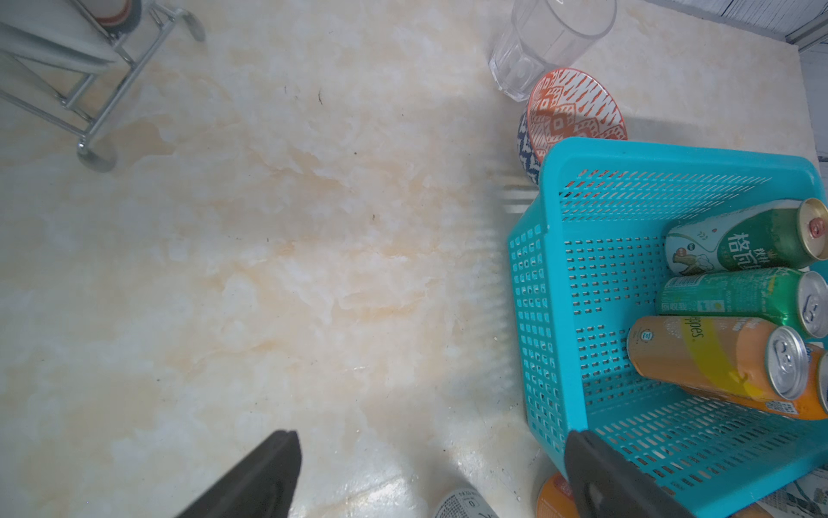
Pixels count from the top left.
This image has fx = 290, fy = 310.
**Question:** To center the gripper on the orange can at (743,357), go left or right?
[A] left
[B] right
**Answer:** B

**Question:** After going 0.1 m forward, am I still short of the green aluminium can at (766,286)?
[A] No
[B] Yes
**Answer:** B

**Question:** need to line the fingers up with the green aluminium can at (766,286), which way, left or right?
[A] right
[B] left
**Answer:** A

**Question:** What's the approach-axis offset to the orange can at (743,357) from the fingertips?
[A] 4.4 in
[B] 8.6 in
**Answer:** A

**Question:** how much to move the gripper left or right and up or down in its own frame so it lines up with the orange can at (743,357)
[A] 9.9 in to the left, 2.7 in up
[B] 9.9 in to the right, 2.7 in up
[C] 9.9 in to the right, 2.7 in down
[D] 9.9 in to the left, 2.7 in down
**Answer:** C

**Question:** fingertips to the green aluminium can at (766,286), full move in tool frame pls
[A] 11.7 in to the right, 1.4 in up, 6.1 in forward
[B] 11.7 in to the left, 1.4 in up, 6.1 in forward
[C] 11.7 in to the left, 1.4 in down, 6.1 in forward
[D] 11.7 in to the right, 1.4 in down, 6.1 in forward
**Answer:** D

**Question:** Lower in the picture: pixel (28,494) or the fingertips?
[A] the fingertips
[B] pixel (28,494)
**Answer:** B

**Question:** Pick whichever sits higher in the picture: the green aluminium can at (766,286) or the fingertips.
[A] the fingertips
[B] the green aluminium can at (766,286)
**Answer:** B

